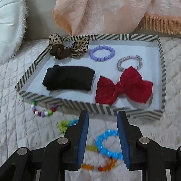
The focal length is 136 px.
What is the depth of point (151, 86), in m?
0.23
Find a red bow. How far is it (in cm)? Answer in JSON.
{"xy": [123, 87], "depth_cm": 24.9}
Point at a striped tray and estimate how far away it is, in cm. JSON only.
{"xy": [163, 79], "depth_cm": 23.8}
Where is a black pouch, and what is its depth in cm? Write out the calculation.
Location: (70, 78)
Opposite edges: (44, 77), (94, 78)
Apparent size = √((94 − 44)² + (78 − 77)²) = 50 px
True size ≈ 11.2 cm
Depth = focal length × true size ÷ apparent size = 136 × 11.2 ÷ 50 = 30.5 cm
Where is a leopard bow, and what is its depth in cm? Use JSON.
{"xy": [69, 49], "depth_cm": 36.9}
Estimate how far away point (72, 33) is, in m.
0.47
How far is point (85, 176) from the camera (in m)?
0.17
